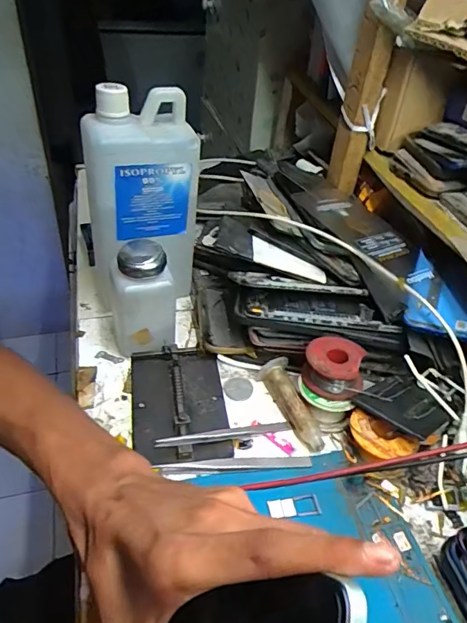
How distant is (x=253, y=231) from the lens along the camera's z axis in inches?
18.56

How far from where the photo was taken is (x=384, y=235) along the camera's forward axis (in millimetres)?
431

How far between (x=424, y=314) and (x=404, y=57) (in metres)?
0.244

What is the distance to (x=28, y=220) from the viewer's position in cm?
141.3

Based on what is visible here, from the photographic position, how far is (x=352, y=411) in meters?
0.380

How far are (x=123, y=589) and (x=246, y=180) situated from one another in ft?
1.397

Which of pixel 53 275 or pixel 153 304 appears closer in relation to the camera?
pixel 153 304

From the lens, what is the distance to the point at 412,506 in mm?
353

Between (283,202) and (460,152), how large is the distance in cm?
17.5

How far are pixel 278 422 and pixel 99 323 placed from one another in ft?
0.682

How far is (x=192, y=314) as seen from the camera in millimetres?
494

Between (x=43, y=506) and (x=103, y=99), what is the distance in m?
1.195

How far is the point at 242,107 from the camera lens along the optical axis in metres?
0.860

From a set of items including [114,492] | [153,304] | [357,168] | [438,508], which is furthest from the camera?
[357,168]

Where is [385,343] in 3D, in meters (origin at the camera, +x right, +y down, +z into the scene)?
(0.138, 0.029, 0.421)

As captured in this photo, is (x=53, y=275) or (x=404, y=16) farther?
(x=53, y=275)

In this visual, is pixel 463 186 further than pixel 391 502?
Yes

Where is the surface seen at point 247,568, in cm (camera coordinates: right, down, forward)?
(0.5, 9.3, 16.8)

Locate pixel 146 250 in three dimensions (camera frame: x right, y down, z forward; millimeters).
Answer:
(-76, -53, 404)

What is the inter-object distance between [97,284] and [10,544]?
104.3 centimetres

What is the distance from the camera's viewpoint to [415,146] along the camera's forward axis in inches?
17.78

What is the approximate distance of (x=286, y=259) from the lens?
46.9 cm

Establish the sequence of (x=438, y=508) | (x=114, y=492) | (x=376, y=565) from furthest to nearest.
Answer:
(x=438, y=508), (x=114, y=492), (x=376, y=565)
